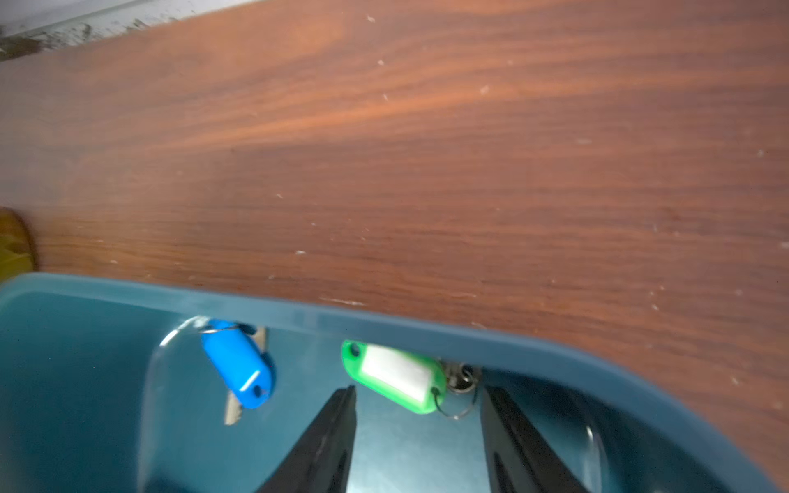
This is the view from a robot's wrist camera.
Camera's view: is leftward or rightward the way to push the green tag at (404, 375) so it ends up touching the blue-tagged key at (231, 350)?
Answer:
leftward
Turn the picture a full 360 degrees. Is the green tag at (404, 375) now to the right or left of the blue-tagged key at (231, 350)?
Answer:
right
